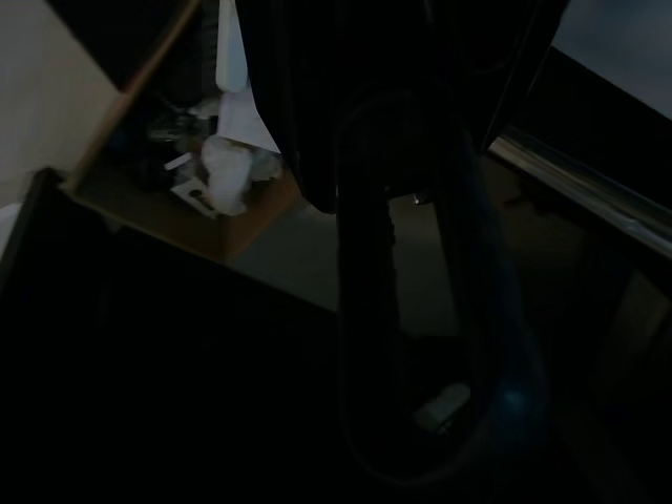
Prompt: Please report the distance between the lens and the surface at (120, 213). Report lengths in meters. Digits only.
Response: 0.623

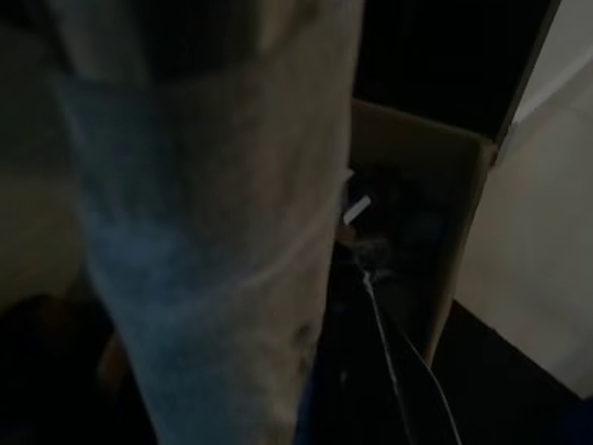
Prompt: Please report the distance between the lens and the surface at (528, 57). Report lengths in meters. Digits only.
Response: 0.763

